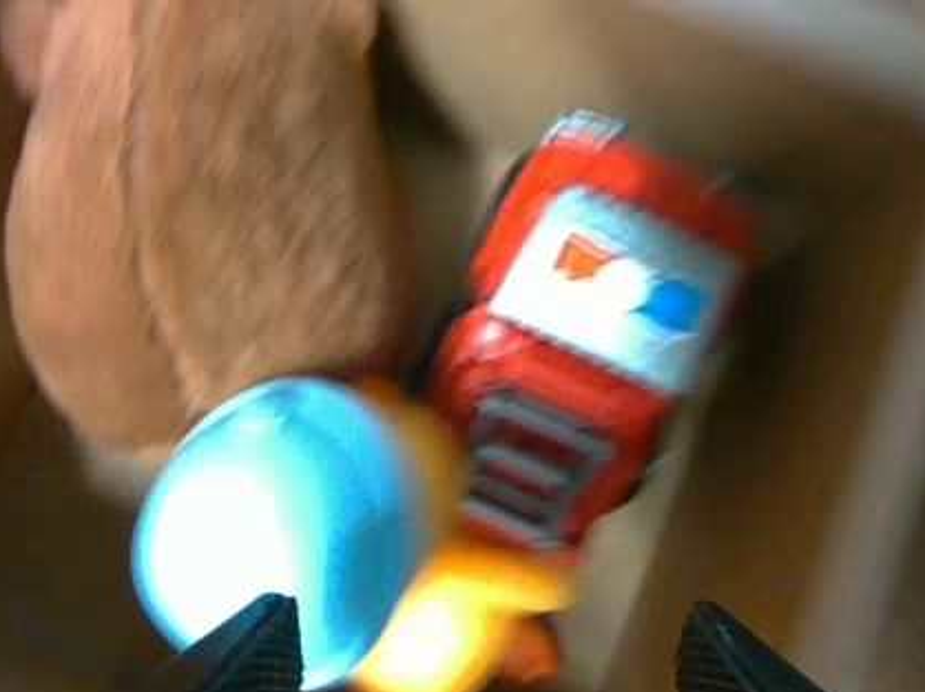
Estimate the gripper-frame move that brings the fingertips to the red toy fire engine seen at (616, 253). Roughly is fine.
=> It's 3 centimeters right, 4 centimeters up and 8 centimeters forward.
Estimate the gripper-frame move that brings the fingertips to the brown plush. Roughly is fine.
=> It's 5 centimeters left, 4 centimeters up and 5 centimeters forward.
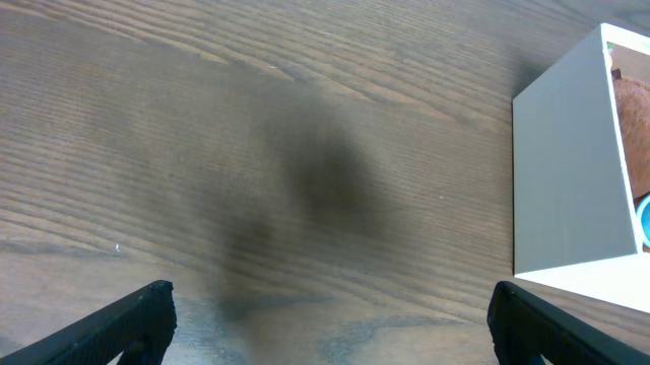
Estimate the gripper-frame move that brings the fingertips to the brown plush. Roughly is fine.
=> It's 23 centimeters right, 3 centimeters up and 19 centimeters forward.
